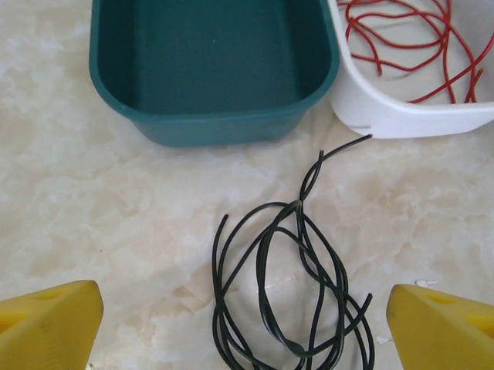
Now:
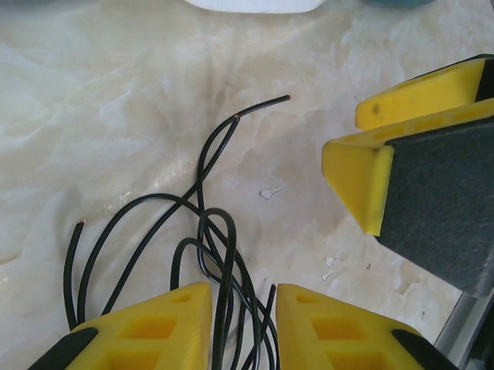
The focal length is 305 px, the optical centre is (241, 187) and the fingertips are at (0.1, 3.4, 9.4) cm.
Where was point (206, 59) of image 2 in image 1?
[372, 172]
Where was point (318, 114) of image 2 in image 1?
[482, 219]
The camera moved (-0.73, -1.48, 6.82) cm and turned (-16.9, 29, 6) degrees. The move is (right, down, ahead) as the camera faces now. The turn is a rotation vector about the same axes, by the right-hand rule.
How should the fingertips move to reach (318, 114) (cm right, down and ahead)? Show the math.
In image 1: (482, 219)
Lens distortion: small, but the shift is too small to rely on once the turn is undone
Depth ≈ 22.7 cm
Right of the camera = (x - centre x) × depth / focal length = (318 - 241) × 22.7 / 305 = 5.7 cm
Down from the camera = (y - centre y) × depth / focal length = (114 - 187) × 22.7 / 305 = -5.4 cm
Offset = (right, down, depth) - fingertips = (5.7, -5.4, 22.7) - (0.1, 3.4, 9.4) = (5.6, -8.8, 13.3) cm
Between the fingers? no
